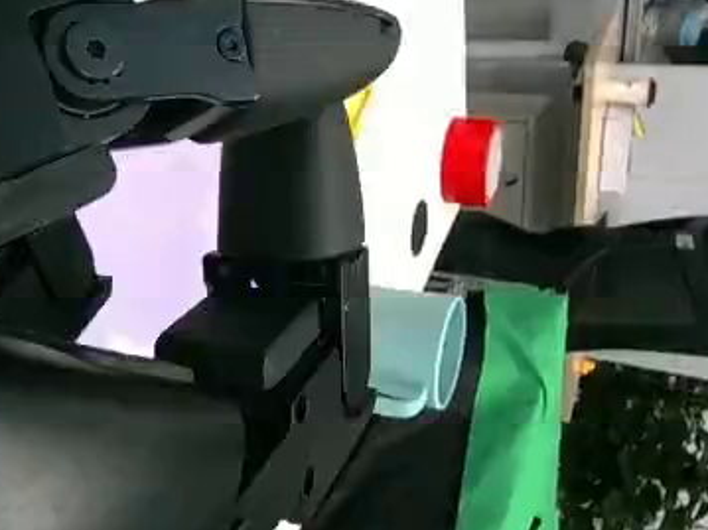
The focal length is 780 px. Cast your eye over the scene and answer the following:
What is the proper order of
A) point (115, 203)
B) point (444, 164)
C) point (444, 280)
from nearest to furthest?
point (115, 203), point (444, 164), point (444, 280)

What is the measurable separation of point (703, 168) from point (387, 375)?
6.837ft

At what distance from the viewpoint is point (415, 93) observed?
71.7 centimetres

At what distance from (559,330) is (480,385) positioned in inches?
8.43

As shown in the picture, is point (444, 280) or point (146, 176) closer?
point (146, 176)

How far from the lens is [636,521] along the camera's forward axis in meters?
4.878

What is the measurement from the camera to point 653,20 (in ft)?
8.198

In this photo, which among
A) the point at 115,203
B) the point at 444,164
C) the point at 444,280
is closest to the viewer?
the point at 115,203

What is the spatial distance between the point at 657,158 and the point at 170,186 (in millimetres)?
2238

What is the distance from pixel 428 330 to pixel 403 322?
0.058ft

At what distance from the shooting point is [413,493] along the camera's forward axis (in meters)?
1.036

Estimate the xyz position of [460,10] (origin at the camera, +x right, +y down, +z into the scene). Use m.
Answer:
(0.113, -0.274, 0.842)

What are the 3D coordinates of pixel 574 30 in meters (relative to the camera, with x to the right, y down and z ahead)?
(0.647, -0.698, 2.362)

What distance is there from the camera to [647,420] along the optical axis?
4.952m

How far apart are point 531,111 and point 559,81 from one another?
0.347ft

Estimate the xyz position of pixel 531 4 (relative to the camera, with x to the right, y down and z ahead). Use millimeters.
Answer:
(535, -797, 2414)

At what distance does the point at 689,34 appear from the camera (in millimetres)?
2486

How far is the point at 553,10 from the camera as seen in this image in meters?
2.387

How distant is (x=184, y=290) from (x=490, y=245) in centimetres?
130.0

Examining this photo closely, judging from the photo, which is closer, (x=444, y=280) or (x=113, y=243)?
(x=113, y=243)

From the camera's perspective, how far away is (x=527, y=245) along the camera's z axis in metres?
1.616

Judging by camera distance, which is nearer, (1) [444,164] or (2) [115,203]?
(2) [115,203]

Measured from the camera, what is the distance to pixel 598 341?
1597mm
